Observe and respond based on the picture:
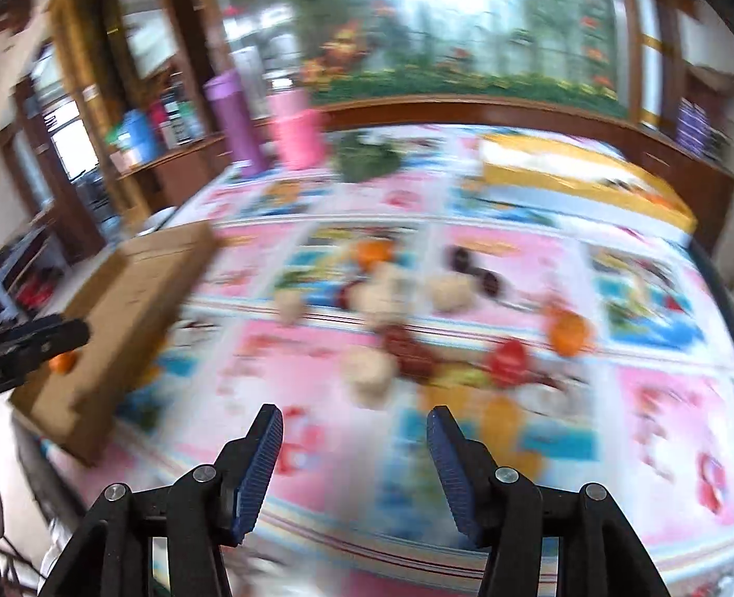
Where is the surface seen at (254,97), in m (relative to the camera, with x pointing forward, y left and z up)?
(1.309, 0.545, 1.025)

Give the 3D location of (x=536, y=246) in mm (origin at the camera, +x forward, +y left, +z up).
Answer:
(278, -164, 53)

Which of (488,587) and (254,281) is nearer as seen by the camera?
(488,587)

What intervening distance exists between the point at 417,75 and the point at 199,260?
1268 mm

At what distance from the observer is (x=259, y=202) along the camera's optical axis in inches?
17.72

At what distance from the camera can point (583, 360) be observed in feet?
0.599

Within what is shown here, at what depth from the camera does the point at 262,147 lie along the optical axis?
0.548 metres

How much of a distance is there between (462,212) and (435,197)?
5.0 cm

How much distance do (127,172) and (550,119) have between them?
232.1 centimetres

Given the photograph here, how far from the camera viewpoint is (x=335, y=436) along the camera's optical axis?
174 mm

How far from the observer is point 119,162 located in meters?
1.491

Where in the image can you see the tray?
(118,328)

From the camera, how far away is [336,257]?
1.004 feet

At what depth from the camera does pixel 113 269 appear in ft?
1.198

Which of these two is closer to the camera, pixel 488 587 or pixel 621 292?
pixel 488 587

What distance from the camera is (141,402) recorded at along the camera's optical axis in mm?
209

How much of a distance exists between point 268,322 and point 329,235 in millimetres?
128

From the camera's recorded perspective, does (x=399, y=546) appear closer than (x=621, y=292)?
Yes
